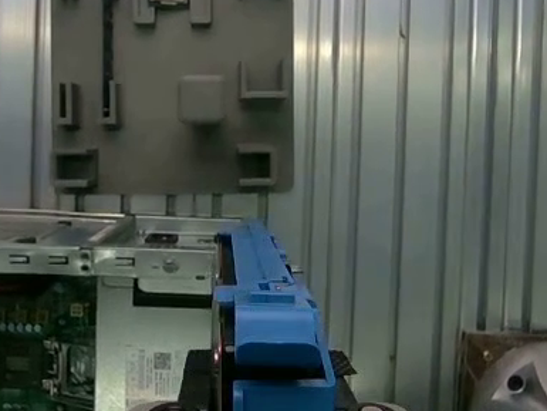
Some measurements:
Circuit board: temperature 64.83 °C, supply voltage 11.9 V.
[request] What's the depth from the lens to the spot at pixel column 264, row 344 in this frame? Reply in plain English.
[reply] The spot at pixel column 264, row 344 sits 12.6 cm from the camera.
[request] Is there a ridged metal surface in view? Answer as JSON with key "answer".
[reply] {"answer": "yes"}
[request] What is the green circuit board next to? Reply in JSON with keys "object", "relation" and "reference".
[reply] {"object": "green circuit board", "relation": "next to", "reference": "metal panel with a white label"}
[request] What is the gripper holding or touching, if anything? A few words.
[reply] a blue plastic part
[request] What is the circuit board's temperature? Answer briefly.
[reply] 64.83 °C
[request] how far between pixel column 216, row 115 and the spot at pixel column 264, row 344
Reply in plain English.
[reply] Pixel column 216, row 115 and the spot at pixel column 264, row 344 are 23.2 cm apart.
